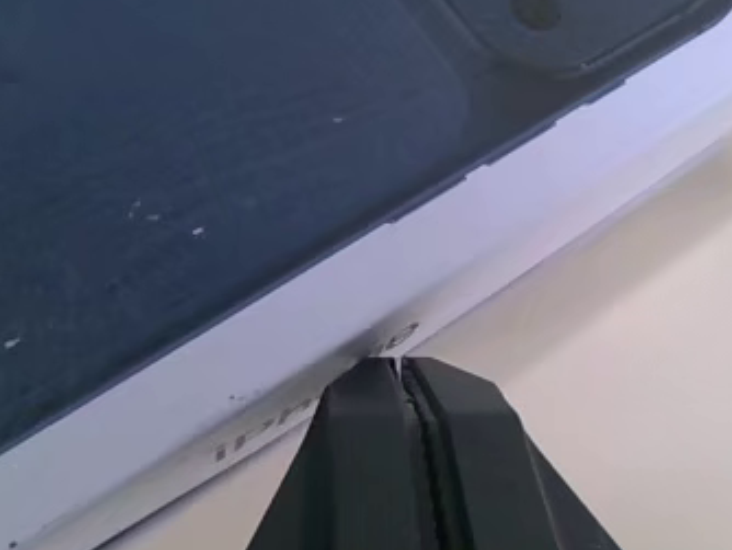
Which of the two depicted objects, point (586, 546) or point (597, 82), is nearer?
point (586, 546)

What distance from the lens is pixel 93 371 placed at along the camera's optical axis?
8.1 cm

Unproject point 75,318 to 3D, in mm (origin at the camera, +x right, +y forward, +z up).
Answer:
(-28, 82, -4)

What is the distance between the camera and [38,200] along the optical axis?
84 millimetres

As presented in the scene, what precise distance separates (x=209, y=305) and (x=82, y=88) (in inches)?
1.05

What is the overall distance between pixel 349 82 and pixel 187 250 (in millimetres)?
26

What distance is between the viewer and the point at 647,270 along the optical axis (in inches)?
5.46

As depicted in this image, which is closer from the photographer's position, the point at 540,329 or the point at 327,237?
the point at 327,237

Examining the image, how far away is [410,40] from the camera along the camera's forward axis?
97 mm

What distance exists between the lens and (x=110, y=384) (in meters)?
0.081

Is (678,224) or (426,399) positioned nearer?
(426,399)

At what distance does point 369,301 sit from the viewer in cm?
8.9

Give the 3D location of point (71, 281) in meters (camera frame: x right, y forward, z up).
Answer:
(-0.028, 0.082, -0.001)

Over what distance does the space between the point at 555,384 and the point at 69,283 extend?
0.076 m

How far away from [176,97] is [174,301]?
22 mm

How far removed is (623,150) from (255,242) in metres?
0.043

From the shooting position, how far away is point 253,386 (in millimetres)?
84

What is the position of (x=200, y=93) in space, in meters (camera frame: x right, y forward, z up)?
(-0.017, 0.091, 0.019)

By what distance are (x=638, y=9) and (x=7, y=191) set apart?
0.075 metres

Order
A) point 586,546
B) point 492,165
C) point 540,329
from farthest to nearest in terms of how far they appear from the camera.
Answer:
point 540,329, point 492,165, point 586,546

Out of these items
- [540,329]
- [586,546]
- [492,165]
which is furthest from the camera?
[540,329]

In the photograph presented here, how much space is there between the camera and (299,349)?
8.6 cm

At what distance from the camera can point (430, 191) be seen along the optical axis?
0.092 meters
